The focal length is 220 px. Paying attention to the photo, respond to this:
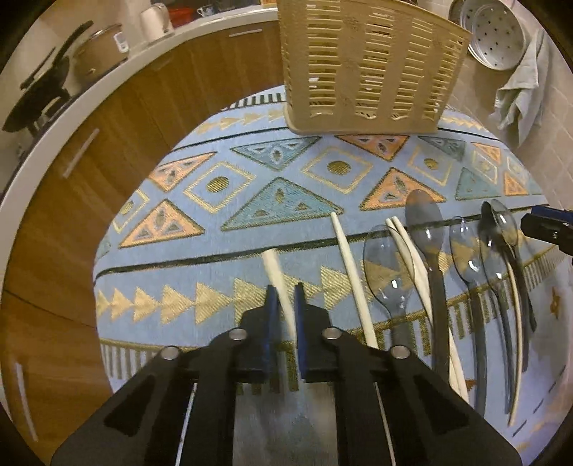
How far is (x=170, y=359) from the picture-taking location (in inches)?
2.33

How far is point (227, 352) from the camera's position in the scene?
67 millimetres

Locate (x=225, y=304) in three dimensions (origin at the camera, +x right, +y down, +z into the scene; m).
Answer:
(-0.039, 0.042, 0.132)

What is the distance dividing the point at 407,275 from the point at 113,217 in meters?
0.558

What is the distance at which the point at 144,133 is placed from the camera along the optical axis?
49.6cm

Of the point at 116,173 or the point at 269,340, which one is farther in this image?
the point at 116,173

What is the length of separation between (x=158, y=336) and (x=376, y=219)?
0.585ft

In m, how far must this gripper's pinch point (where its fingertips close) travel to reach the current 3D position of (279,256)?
0.027

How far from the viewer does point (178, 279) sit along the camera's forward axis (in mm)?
141

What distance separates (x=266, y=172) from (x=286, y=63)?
0.101 metres

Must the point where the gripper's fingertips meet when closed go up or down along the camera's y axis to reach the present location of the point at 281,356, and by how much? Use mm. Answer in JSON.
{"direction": "down", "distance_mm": 34}

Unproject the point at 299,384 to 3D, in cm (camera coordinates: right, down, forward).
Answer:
(0.8, 8.5, 10.7)

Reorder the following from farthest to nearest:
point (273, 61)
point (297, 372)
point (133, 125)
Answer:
point (273, 61) > point (133, 125) > point (297, 372)

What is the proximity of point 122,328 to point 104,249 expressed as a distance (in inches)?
3.30

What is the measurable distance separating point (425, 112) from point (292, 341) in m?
0.258

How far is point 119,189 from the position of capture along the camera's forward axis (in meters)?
0.416

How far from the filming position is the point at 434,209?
155mm

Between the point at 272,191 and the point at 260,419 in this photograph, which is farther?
the point at 272,191

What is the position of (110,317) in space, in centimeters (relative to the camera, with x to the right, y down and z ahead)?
(-14.5, 6.5, 12.8)

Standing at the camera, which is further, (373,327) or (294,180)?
(294,180)

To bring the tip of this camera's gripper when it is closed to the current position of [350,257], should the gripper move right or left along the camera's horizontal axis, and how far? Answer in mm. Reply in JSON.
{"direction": "right", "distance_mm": 41}

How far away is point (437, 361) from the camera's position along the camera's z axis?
10.0cm

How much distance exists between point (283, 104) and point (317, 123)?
0.238ft

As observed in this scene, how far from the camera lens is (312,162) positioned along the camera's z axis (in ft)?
0.598

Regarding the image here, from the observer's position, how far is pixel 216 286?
0.452 feet

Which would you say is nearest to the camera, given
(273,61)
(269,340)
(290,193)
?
(269,340)

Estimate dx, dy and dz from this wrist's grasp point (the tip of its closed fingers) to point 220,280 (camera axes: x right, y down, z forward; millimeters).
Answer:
(-43, -7, 9)
